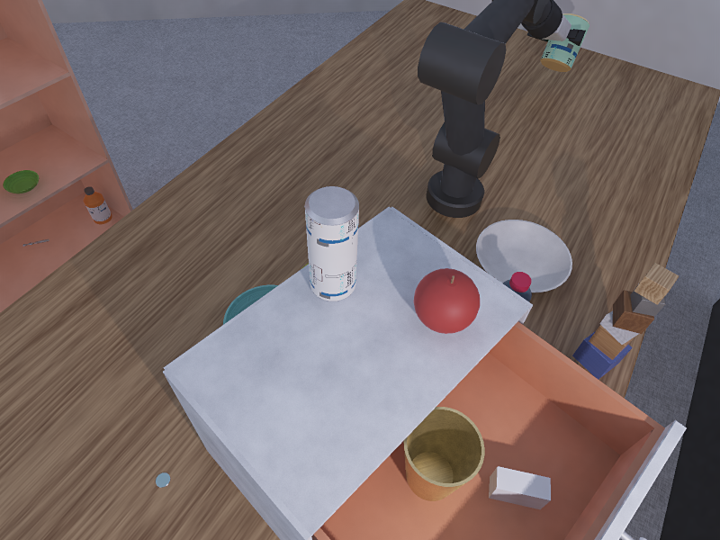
1. Pixel (383,517) — depth? Give it in metres.
Approx. 0.555 metres
2. How far does the cube at (627,316) lie from the point of view of this shot? Give it in metres.
Approx. 0.698 metres
3. Has the block at (656,283) got more than 0.4 metres of space between it and the camera?
Yes
4. What distance is the cup at (442,454) from the camera at? Give it in metres.
Approx. 0.591 metres
5. Work out how far the block at (656,283) is from the bowl at (524,254). Give it in metres.
Approx. 0.314 metres
